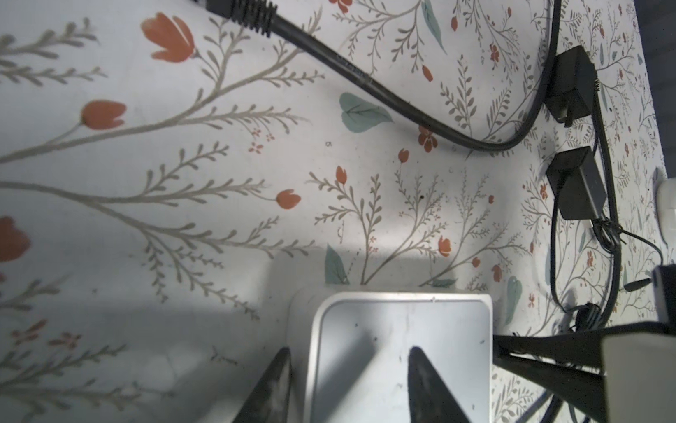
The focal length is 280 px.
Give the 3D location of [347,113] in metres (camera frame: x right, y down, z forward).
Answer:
(0.005, -0.044, 0.131)

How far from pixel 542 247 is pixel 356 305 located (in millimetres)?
201

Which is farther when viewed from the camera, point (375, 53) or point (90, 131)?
point (375, 53)

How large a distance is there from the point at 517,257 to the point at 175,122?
0.223m

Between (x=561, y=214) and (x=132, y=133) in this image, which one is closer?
(x=132, y=133)

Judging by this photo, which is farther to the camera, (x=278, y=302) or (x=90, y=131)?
(x=278, y=302)

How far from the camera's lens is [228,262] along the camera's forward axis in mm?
101

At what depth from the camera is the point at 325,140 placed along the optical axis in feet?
0.408

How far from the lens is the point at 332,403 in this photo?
9.3cm

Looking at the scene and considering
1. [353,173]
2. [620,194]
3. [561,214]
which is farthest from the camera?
[620,194]

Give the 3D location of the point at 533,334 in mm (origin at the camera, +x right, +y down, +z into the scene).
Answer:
(146, 86, 203)

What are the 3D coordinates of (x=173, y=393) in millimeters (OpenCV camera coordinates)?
(-52, 53, 90)

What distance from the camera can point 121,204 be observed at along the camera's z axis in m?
0.087

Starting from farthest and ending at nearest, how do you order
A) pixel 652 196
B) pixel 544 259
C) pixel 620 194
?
pixel 652 196 → pixel 620 194 → pixel 544 259

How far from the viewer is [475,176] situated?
0.180 m

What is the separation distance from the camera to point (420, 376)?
80mm

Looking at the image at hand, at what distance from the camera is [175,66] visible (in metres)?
0.096

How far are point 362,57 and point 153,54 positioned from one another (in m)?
0.090

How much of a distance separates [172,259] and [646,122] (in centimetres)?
66.9

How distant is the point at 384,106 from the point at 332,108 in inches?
1.26

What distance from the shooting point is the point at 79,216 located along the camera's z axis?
82mm

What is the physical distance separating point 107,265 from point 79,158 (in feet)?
0.098

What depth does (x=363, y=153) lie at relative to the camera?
0.134 metres
